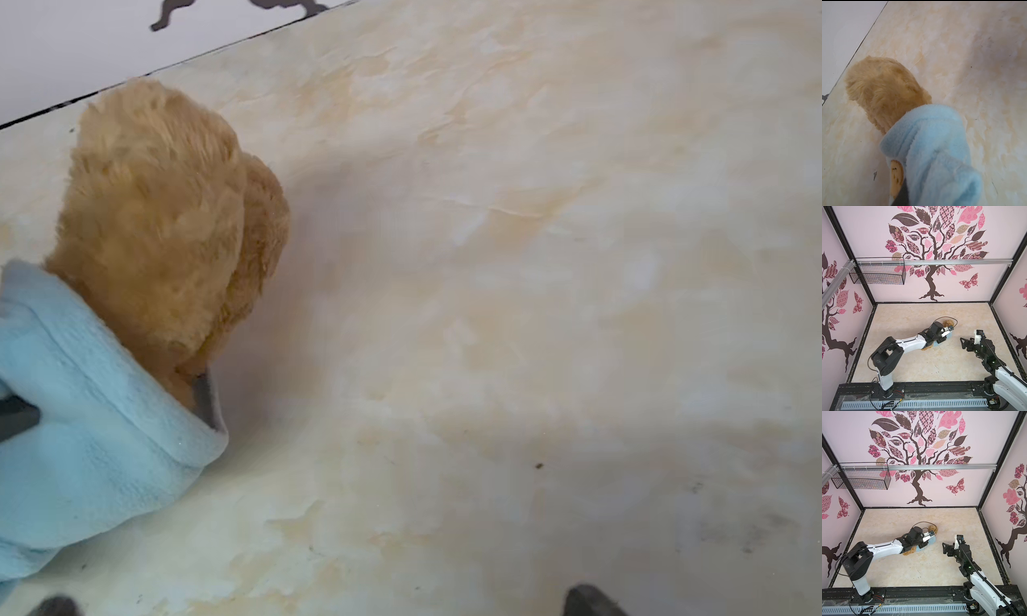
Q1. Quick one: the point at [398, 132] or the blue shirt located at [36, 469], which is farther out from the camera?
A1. the point at [398, 132]

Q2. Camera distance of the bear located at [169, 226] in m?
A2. 0.167 m

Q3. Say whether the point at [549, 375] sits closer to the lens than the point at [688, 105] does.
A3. yes

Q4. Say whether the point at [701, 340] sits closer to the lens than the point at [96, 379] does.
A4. no

